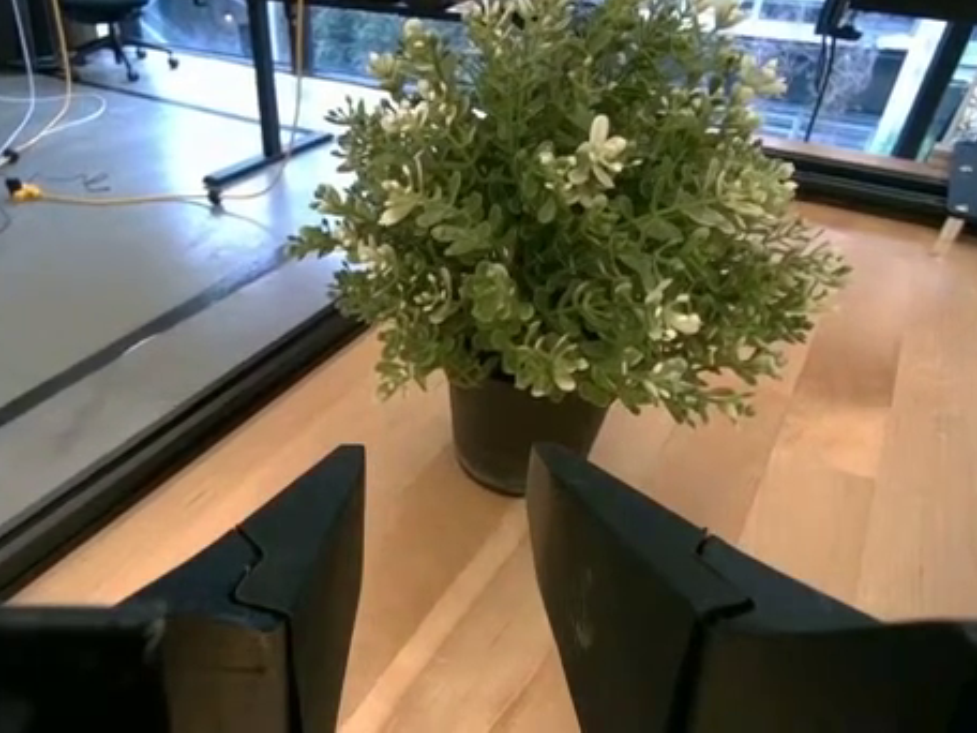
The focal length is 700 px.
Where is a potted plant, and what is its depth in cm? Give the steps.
Pixel: (575, 219)
Opposite edges: (337, 304), (762, 149)
Size in the image = √((762 - 337)² + (304 - 149)²) = 452 px
Real size ≈ 15.1 cm
Depth = focal length · real size / size in the image = 700 · 15.1 / 452 = 23.4 cm
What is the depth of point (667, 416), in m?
0.376
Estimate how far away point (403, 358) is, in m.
0.243
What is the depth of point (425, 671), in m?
0.256
